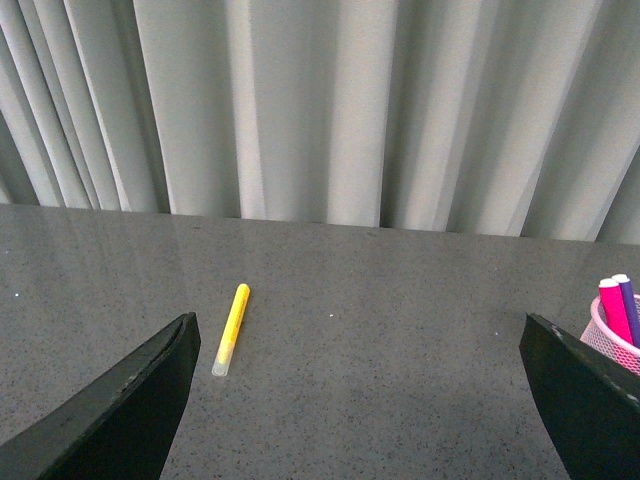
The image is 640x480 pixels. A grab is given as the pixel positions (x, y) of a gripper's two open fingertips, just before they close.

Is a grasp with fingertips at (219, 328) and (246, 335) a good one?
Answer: Yes

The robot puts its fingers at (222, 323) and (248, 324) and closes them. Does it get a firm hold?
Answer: Yes

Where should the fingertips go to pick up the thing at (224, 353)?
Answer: [[220, 324], [250, 326]]

